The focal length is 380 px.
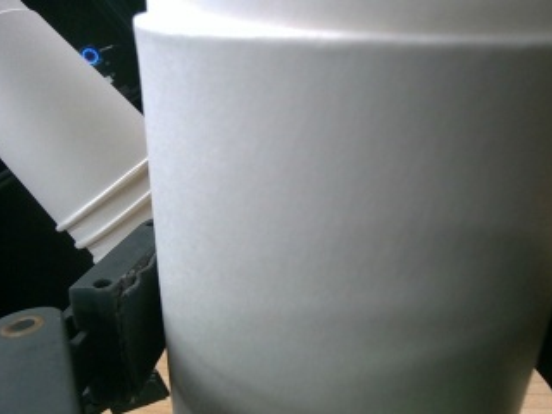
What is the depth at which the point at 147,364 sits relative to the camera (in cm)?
7.7

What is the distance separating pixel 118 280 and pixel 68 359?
1.5 centimetres

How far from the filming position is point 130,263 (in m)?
0.075

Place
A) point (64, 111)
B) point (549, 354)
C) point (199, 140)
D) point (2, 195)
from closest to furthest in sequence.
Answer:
point (199, 140) → point (549, 354) → point (64, 111) → point (2, 195)

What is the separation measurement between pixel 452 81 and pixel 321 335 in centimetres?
3.8

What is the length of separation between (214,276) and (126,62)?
186.8 centimetres

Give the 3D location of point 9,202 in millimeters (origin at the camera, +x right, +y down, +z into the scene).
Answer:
(-823, -13, 1217)

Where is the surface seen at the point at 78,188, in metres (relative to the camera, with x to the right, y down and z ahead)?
(-0.111, -0.010, 0.218)

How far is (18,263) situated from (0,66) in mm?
1212

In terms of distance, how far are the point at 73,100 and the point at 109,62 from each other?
1651mm

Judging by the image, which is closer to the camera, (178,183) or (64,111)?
(178,183)

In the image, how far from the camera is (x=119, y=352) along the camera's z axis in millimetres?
70

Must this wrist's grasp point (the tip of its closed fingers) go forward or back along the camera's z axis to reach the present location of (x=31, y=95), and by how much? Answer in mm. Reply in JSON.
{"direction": "forward", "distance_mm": 100}

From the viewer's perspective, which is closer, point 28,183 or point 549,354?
point 549,354

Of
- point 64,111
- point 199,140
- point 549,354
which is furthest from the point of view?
point 64,111

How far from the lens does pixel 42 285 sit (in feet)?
4.031

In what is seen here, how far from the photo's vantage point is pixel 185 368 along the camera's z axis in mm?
71

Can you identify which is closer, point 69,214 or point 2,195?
point 69,214

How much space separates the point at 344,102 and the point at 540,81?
0.022 meters

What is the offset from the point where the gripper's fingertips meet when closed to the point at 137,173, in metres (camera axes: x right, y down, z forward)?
(-0.096, -0.026, 0.109)

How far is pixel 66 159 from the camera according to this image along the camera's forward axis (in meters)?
0.216

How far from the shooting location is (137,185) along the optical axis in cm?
22.1

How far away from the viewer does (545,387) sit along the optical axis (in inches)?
8.21

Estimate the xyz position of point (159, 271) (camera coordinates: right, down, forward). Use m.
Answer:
(-0.022, 0.012, 0.072)

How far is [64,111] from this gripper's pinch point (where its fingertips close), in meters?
0.179

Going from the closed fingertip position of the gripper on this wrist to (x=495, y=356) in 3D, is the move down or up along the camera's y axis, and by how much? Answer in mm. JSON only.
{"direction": "down", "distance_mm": 18}

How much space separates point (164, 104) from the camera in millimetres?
53
